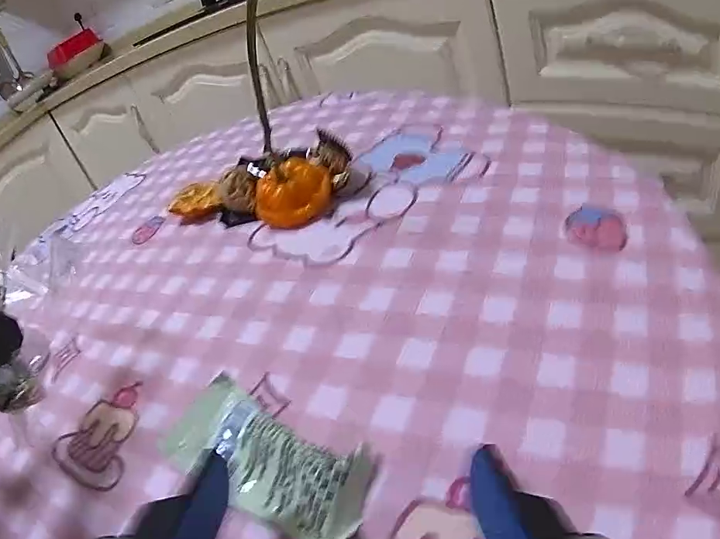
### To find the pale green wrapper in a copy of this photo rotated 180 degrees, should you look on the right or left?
right

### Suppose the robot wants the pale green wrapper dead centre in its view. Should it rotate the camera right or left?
left

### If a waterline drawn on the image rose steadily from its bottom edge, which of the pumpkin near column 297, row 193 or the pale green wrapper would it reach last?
the pumpkin

